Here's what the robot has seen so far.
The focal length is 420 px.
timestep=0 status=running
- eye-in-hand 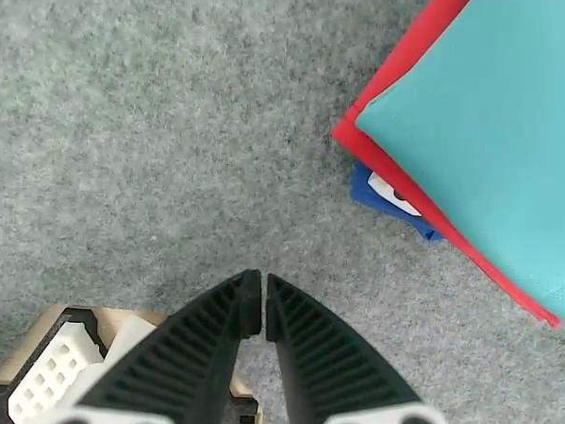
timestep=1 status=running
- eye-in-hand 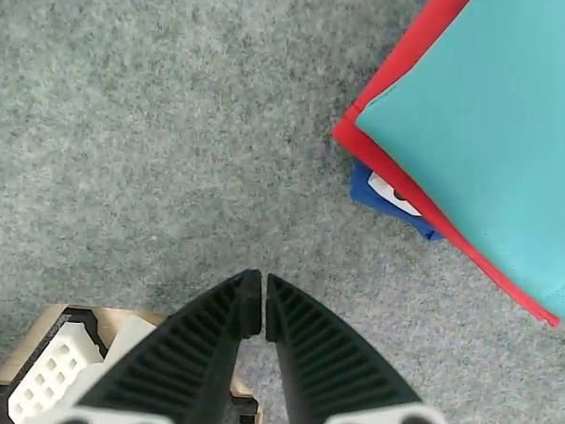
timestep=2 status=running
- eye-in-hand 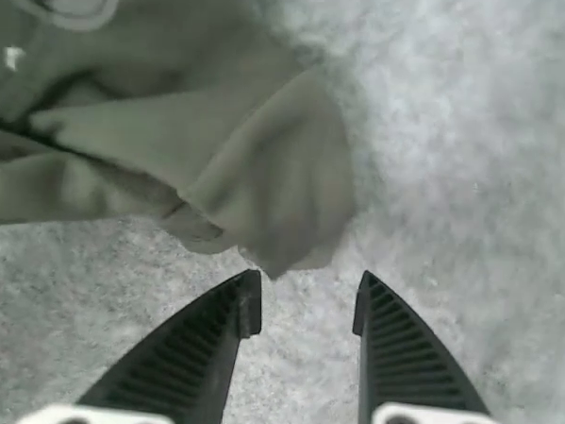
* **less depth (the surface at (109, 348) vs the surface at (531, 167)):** the surface at (531, 167)
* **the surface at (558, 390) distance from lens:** 21.3 centimetres
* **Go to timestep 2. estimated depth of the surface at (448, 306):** 19.5 centimetres
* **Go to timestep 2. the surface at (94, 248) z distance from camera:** 18.5 centimetres
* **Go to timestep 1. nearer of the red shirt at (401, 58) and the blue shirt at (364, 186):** the red shirt
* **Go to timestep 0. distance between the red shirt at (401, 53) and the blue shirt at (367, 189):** 6.3 centimetres
